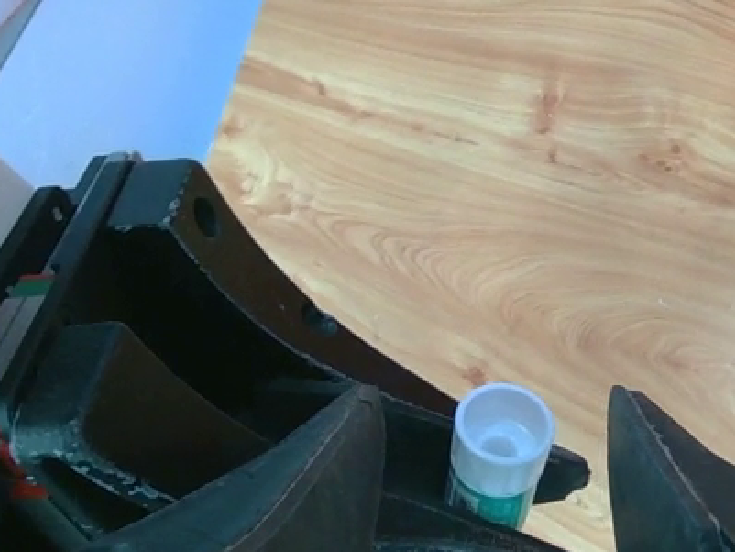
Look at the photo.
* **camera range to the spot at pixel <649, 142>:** 0.426 meters
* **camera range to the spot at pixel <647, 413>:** 0.118 meters
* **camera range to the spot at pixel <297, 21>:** 0.660 meters
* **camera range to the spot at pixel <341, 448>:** 0.114 meters
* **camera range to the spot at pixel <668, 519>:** 0.088 meters
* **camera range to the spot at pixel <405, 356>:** 0.518 meters
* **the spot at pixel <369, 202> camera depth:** 0.568 meters
